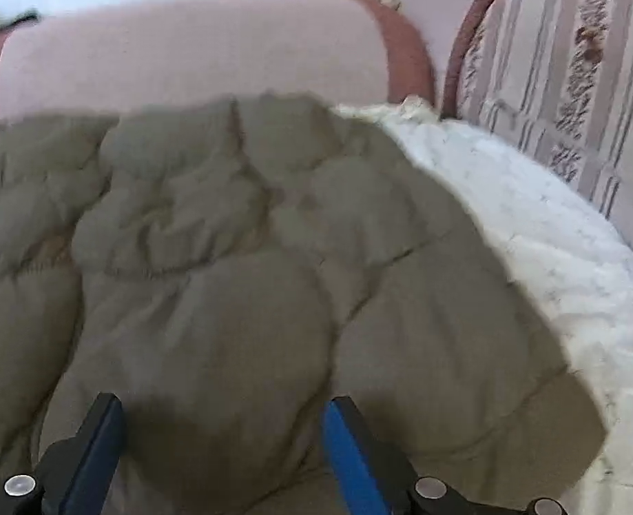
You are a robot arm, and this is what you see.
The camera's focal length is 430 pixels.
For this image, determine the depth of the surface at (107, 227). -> 0.184 m
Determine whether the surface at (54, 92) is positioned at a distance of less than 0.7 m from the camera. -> yep
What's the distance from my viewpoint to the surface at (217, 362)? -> 0.138 m
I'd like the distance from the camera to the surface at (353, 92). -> 0.657 m
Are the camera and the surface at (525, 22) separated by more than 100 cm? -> nope
